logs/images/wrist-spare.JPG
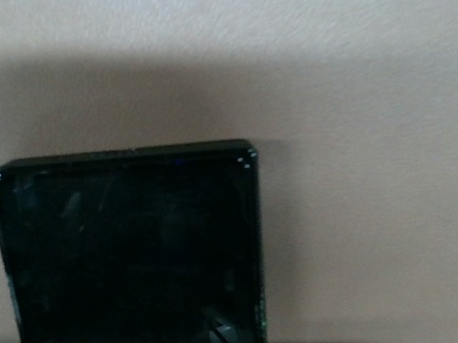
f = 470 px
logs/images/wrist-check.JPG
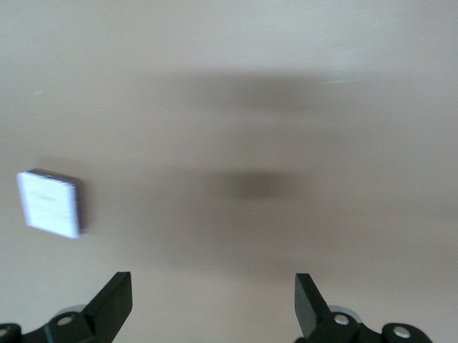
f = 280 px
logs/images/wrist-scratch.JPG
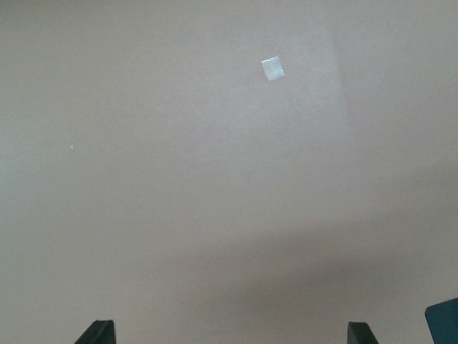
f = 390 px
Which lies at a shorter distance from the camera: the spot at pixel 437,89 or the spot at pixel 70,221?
Pretty sure it's the spot at pixel 437,89.

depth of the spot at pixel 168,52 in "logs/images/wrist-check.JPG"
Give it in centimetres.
It's 27.3 centimetres away.

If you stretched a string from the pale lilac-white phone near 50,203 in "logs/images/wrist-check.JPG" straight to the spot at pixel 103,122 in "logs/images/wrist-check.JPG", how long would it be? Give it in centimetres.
Best guess: 14.2 centimetres.

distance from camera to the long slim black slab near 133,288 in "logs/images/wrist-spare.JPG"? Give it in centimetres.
I'd say 12.5 centimetres.

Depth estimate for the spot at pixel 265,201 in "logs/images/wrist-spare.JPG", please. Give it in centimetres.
13.3 centimetres or so.

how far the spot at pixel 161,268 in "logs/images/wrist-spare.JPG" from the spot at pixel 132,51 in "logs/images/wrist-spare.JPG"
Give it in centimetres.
approx 5.7 centimetres

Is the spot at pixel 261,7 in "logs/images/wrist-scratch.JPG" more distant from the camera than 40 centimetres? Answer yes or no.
Yes

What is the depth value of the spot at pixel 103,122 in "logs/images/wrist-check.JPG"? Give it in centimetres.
It's about 31.6 centimetres away.

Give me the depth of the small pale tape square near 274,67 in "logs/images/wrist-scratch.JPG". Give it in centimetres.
It's roughly 56.8 centimetres from the lens.

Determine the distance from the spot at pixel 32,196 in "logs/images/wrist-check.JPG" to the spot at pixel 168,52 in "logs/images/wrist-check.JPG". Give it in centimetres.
approx 26.4 centimetres

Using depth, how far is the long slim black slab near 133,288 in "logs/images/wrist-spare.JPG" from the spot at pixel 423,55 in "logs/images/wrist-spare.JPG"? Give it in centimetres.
Around 9.7 centimetres.

